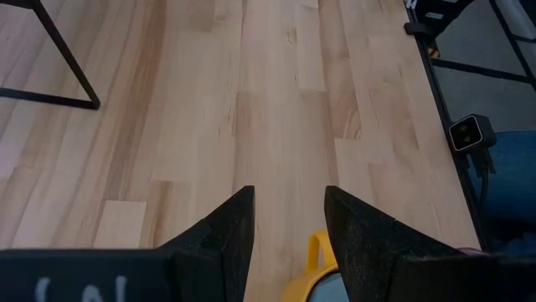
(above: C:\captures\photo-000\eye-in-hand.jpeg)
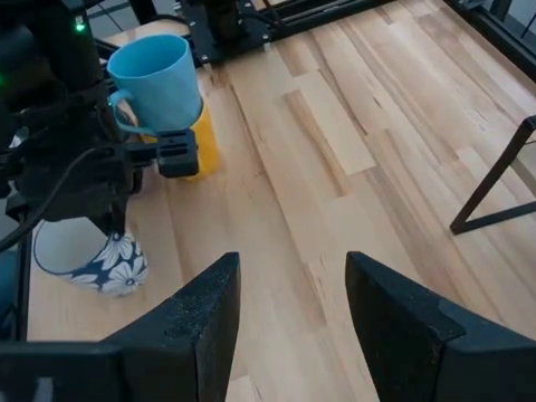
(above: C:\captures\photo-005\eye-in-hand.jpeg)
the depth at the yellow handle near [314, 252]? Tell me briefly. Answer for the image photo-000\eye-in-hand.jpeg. 26.2 cm or so.
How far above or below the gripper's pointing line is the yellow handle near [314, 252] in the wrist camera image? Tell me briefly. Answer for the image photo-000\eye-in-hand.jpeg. Should be 12.4 cm down.
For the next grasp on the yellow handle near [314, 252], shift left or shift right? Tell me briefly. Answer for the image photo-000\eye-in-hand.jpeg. Going by the photo, right.
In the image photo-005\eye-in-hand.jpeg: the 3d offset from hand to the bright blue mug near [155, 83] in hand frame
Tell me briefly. Travel 11.7 cm to the left, 4.1 cm up and 28.6 cm forward.
